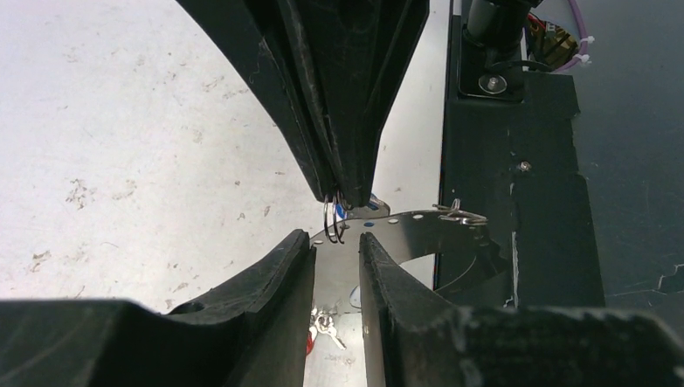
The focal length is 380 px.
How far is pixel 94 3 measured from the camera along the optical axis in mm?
530

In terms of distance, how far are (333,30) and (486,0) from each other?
378 millimetres

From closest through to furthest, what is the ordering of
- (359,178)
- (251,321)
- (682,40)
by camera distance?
(251,321) → (359,178) → (682,40)

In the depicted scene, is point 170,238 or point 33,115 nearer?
point 170,238

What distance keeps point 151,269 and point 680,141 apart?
1.715 feet

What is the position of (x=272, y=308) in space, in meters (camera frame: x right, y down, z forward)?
(-0.015, 0.024, 0.080)

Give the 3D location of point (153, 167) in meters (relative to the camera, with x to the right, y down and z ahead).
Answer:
(-0.192, -0.027, 0.385)

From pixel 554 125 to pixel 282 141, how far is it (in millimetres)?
283

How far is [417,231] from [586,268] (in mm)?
242

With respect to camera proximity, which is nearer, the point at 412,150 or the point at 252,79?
the point at 252,79

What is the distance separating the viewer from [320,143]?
12.2 cm

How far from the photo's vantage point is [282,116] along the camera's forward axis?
11.3 cm

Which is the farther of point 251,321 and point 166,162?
point 166,162

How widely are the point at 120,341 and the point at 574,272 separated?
1.167ft

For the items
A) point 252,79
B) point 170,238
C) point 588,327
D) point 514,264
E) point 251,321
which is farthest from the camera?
point 170,238

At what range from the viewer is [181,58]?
464 millimetres

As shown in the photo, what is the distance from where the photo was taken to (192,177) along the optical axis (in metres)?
0.377

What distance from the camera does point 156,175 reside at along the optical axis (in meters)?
0.381

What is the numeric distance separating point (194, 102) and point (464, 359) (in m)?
0.450

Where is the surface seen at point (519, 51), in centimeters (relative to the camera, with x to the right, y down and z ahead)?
(20.7, -16.6, 43.6)

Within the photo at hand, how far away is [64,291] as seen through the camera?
325 millimetres

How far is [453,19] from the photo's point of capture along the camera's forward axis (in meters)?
0.475

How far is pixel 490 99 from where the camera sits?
405 mm
